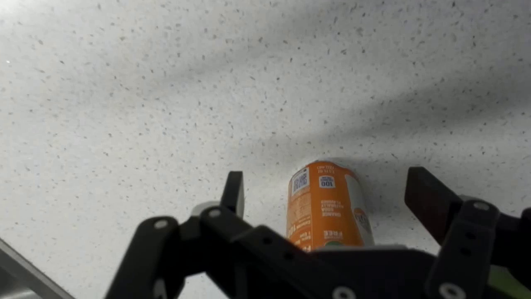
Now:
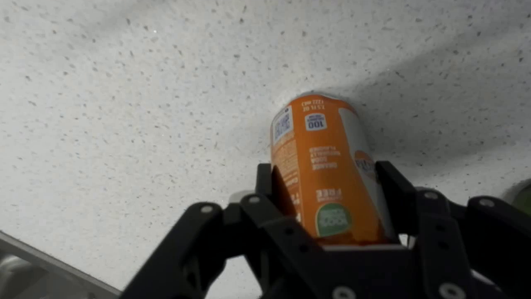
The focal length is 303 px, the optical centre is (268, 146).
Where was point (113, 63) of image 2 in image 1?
[179, 130]
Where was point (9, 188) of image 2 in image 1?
[57, 222]
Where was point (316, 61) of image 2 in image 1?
[332, 141]
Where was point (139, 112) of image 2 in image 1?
[188, 167]
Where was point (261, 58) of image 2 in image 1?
[292, 136]
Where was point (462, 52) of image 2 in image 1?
[440, 144]
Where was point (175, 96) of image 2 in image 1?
[220, 158]
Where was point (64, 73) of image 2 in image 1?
[140, 134]
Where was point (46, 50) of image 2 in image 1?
[132, 117]
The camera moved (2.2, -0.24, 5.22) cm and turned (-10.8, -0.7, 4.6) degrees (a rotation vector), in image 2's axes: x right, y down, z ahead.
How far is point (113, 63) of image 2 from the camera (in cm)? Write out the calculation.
Same point in image 1: (179, 130)
Lens distortion: small
Without the rotation = (179, 130) rotated by (10.8, 0.7, -4.6) degrees = (177, 79)
Shift in x = 177 - 113 = 64 px
Pixels from centre = 177 - 268 = -91 px
Depth = (focal length × move right - pixels from centre × move ahead) / shift = (303 × 2.2 - (-91) × 5.22) / 64 = (666.6 - (-475.02)) / 64 = 1141.62 / 64 = 17.8 cm
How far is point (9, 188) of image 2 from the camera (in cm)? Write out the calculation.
Same point in image 1: (57, 222)
Lens distortion: small
Without the rotation = (57, 222) rotated by (10.8, 0.7, -4.6) degrees = (74, 179)
Shift in x = 74 - 9 = 65 px
Pixels from centre = 74 - 268 = -194 px
Depth = (focal length × move right - pixels from centre × move ahead) / shift = (303 × 2.2 - (-194) × 5.22) / 65 = (666.6 - (-1012.68)) / 65 = 1679.28 / 65 = 25.8 cm
